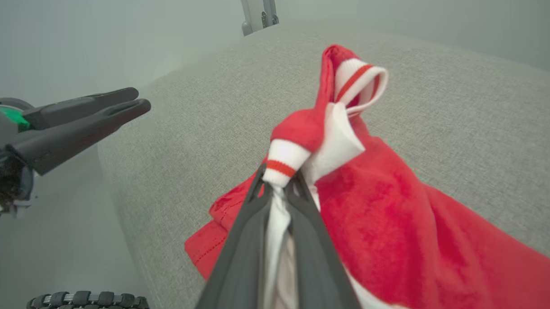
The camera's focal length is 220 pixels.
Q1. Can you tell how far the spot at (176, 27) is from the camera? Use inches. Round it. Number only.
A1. 30

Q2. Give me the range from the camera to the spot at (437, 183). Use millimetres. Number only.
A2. 166

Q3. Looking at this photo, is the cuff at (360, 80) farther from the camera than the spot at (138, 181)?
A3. Nope.

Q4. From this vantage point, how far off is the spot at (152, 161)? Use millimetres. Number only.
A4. 254

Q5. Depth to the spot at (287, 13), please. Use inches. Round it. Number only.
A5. 35

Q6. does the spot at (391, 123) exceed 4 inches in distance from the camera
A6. Yep.

